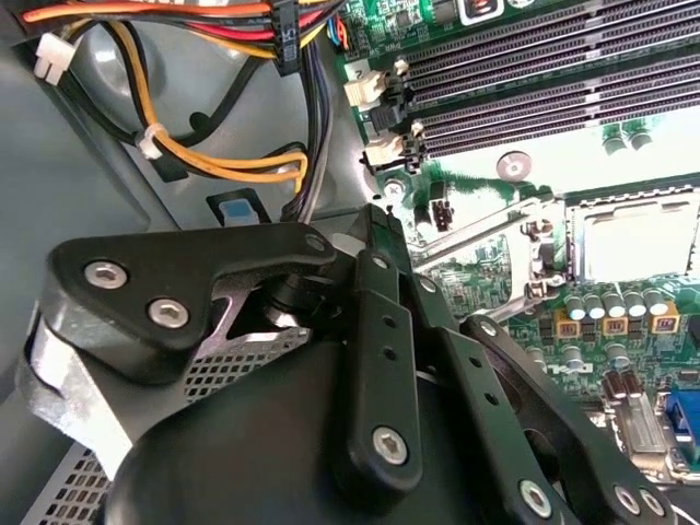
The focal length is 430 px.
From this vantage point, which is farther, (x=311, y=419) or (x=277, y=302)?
(x=277, y=302)

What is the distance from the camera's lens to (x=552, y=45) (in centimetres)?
11.6

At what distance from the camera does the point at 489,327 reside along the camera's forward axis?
4.72 inches

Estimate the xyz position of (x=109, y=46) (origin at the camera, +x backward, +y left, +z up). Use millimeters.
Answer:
(-147, 82, 74)

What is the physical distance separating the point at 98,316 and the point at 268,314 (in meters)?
0.04

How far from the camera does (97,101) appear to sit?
0.16 m

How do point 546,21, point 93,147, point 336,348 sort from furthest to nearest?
1. point 93,147
2. point 546,21
3. point 336,348

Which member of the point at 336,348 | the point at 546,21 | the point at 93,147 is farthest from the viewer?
the point at 93,147

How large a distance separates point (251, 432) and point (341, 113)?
0.375 ft

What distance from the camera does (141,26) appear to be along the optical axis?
14.1 centimetres

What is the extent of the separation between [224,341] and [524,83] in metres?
0.11

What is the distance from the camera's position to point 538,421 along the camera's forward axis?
0.322ft

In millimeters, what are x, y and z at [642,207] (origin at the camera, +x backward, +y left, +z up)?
(-139, -96, 18)

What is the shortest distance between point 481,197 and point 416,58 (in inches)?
2.13

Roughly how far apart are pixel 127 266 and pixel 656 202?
0.15m

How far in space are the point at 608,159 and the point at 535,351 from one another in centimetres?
9.6

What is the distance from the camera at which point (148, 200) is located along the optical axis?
191 millimetres

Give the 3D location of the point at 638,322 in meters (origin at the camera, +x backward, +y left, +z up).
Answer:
(-0.176, -0.119, -0.025)

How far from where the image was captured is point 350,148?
0.16 meters

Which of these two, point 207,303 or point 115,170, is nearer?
point 207,303

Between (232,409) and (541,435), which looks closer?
(232,409)

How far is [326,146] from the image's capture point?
0.15 m

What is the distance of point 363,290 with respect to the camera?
100 millimetres
